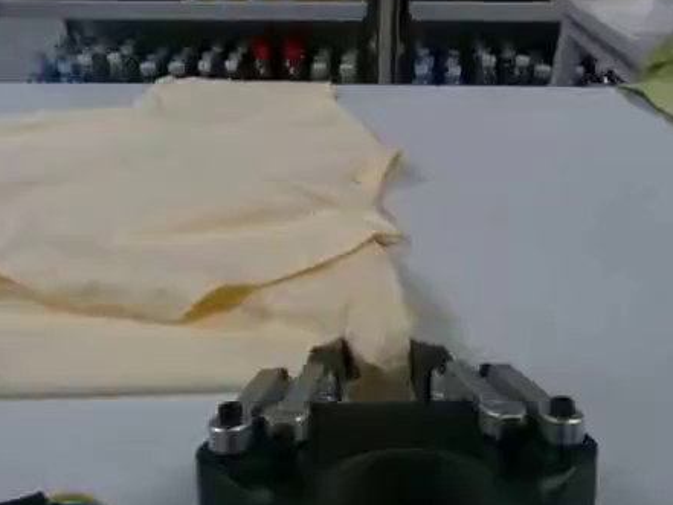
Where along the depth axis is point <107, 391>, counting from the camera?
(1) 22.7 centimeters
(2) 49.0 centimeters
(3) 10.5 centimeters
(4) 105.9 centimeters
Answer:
(1)
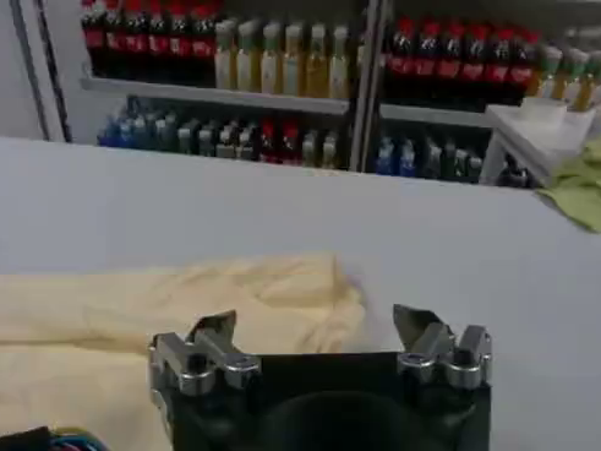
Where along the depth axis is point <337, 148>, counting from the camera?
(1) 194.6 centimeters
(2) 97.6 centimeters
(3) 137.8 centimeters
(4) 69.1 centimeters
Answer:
(3)
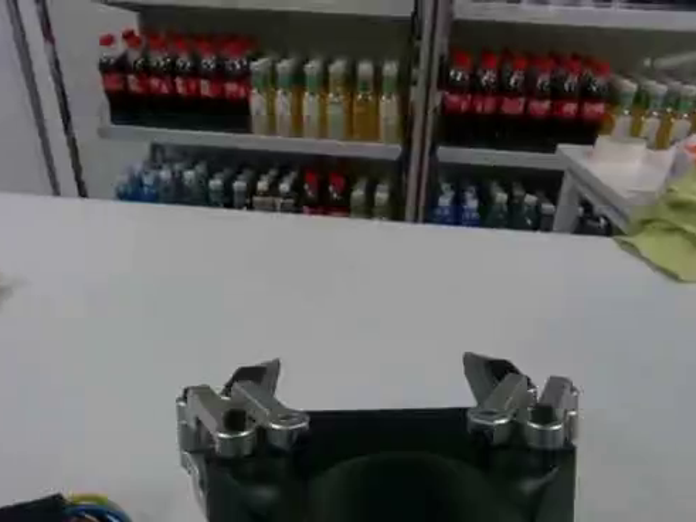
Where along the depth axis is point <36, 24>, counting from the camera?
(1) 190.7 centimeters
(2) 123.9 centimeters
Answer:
(1)
